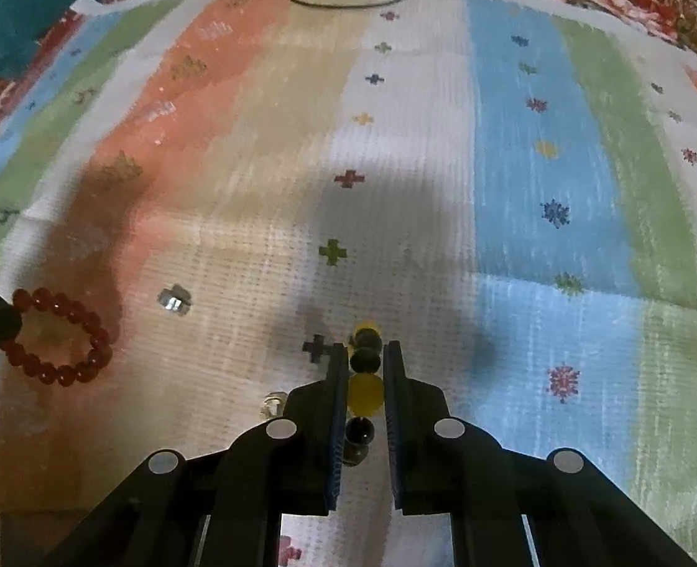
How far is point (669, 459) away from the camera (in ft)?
0.52

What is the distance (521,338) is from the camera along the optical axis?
0.20 metres

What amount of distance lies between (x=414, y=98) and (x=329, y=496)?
28.6cm

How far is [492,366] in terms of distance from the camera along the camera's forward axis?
19.1 centimetres

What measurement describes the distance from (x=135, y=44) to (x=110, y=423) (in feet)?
1.40

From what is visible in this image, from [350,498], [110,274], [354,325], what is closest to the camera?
[350,498]

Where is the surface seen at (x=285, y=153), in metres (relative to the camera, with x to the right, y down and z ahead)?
(-0.046, -0.091, 0.258)

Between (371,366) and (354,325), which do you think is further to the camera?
(354,325)

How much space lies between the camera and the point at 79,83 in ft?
1.09

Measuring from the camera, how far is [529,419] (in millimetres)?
179

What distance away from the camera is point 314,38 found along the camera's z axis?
318 millimetres

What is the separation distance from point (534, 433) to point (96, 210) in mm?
333

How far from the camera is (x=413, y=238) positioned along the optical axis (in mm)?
223

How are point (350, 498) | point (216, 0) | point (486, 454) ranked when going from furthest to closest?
point (216, 0), point (350, 498), point (486, 454)

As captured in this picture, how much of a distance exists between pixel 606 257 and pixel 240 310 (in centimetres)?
23.5

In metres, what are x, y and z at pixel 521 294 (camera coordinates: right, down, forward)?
(0.099, 0.007, 0.205)

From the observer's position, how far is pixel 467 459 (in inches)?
2.68

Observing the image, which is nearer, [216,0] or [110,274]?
[110,274]

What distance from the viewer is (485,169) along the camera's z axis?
0.24 m

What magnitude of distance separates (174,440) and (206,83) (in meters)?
0.29

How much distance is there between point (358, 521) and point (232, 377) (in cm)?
10.2

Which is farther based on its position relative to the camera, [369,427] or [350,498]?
[350,498]

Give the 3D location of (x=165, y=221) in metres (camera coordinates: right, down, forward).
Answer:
(-0.127, -0.042, 0.242)
